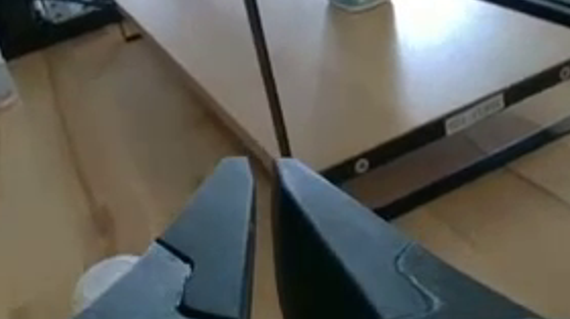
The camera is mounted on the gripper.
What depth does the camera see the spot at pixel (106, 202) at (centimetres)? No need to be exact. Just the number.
41

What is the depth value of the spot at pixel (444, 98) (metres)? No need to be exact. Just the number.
0.34

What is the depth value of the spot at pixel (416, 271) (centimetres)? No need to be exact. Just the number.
7

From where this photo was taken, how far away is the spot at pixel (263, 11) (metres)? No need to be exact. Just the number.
0.50

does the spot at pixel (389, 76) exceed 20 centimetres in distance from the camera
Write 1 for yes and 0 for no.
1

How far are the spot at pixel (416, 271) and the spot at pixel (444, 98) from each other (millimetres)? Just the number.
283

